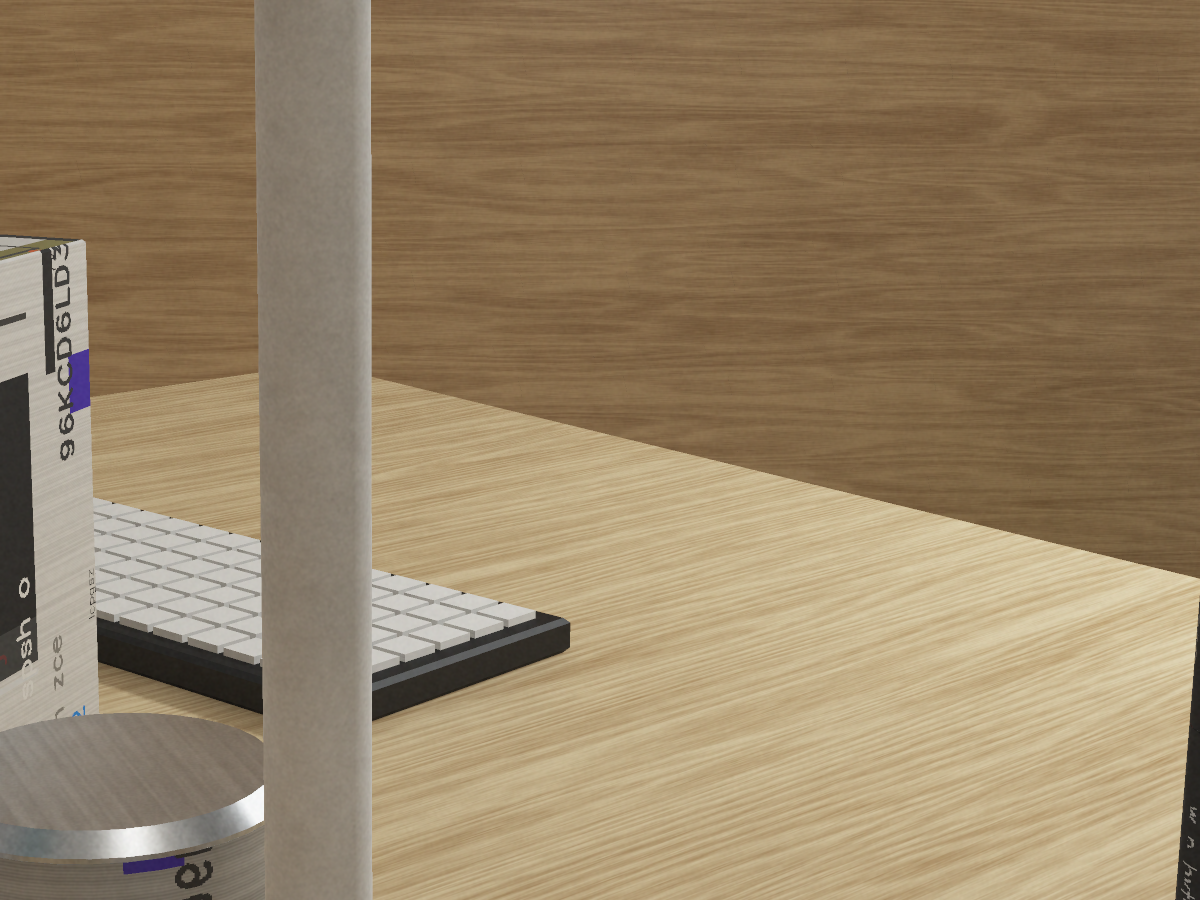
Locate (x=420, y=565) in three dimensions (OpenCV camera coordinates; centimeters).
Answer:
(-7.8, 5.0, 102.1)

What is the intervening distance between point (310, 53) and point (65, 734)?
0.235m

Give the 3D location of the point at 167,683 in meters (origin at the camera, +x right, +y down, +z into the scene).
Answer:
(-0.158, 0.085, 0.859)

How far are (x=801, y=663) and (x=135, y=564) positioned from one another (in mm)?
273

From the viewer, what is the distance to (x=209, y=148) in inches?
128.29

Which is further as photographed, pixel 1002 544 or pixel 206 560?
pixel 1002 544

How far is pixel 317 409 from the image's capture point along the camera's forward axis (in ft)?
0.997

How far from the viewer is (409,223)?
331.8 centimetres

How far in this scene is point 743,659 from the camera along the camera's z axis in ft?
2.959

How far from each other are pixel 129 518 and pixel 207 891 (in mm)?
594

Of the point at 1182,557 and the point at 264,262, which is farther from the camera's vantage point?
the point at 1182,557

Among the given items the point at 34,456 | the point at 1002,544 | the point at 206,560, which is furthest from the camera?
the point at 1002,544

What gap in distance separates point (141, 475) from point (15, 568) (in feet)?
1.657

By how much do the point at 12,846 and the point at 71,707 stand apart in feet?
0.906

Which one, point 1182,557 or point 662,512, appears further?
point 1182,557

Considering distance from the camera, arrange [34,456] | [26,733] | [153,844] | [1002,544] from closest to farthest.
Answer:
[153,844] < [26,733] < [34,456] < [1002,544]

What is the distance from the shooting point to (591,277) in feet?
11.052

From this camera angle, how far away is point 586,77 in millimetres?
3303

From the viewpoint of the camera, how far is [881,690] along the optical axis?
0.869m

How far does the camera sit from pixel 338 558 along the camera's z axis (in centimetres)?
30.9

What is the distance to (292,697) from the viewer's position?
313 mm

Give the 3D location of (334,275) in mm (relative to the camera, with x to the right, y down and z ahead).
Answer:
(-34, -22, 301)

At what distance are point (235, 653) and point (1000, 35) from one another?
2701 millimetres
